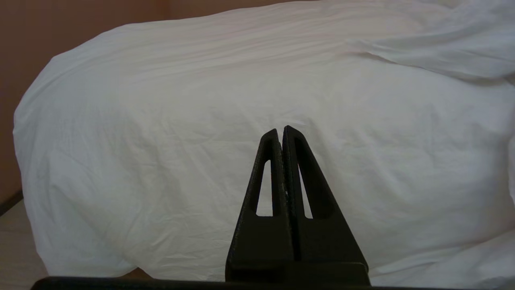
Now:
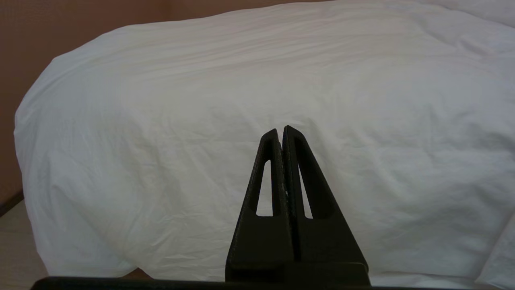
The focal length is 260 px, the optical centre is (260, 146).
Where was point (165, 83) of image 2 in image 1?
[165, 83]
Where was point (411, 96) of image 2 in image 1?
[412, 95]
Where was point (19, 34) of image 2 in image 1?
[17, 33]
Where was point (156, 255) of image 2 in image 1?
[156, 254]
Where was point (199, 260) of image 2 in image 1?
[199, 260]
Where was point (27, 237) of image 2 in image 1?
[27, 237]
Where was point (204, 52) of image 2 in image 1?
[203, 52]
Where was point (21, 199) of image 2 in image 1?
[21, 198]
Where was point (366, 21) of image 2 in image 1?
[366, 20]
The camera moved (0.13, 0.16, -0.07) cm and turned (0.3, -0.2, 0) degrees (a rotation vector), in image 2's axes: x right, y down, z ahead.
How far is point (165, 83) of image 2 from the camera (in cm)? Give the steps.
In image 1: (165, 83)
Lens distortion: small
Corrected for the turn = (165, 83) rotated by (-0.3, 0.2, 0) degrees = (166, 85)
Parallax in y = 85 - 83 = 2 px, too small to triangulate
Depth ≈ 53.3 cm
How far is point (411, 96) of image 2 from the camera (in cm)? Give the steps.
In image 1: (412, 95)
Lens distortion: small
Corrected for the turn = (412, 95) rotated by (-0.3, 0.2, 0) degrees = (413, 96)
Parallax in x = 413 - 411 = 2 px, too small to triangulate
Depth ≈ 39.8 cm
